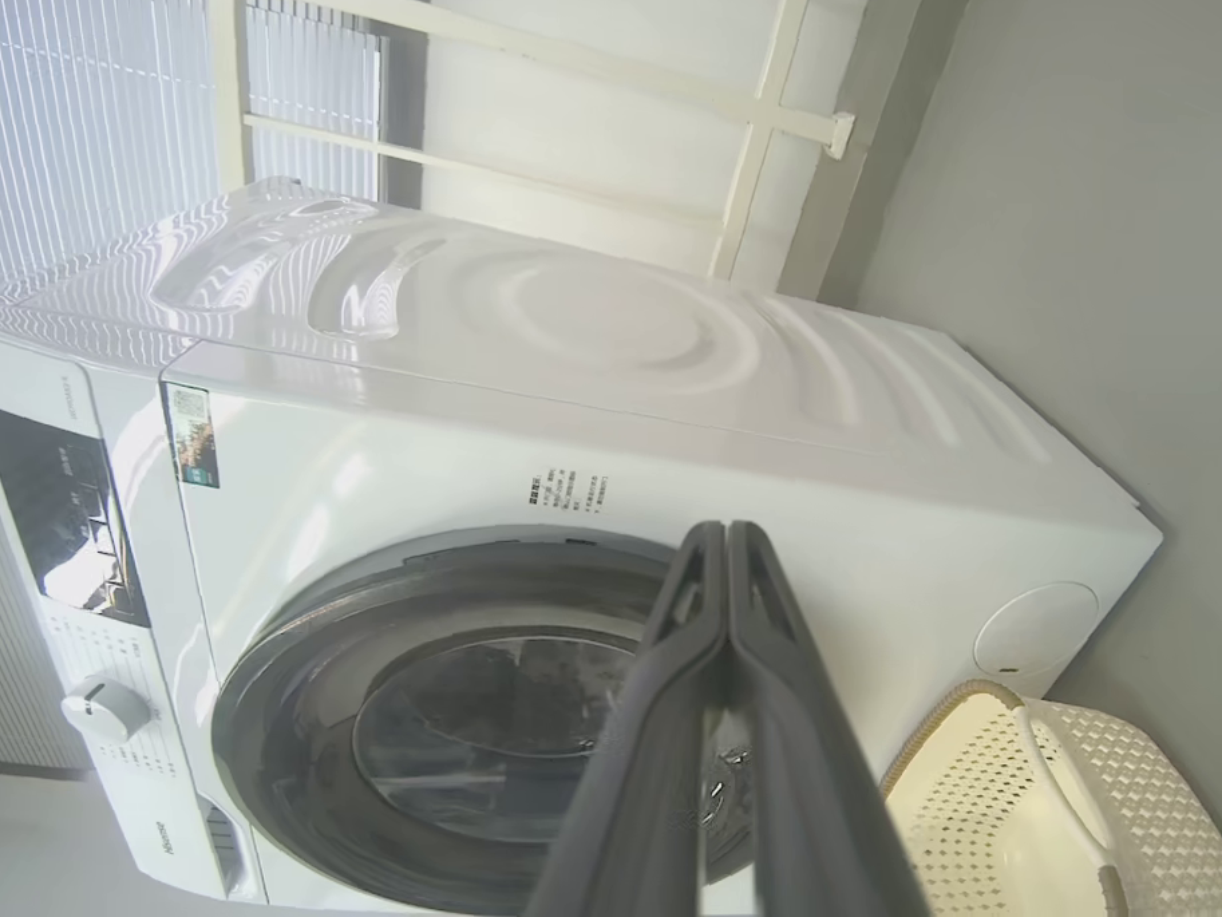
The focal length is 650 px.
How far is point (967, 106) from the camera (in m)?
0.834
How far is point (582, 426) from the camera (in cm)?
39.4
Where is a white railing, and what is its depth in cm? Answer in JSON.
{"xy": [766, 105], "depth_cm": 97.6}
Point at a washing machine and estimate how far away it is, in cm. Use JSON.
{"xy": [367, 430], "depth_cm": 36.0}
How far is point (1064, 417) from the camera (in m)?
0.595
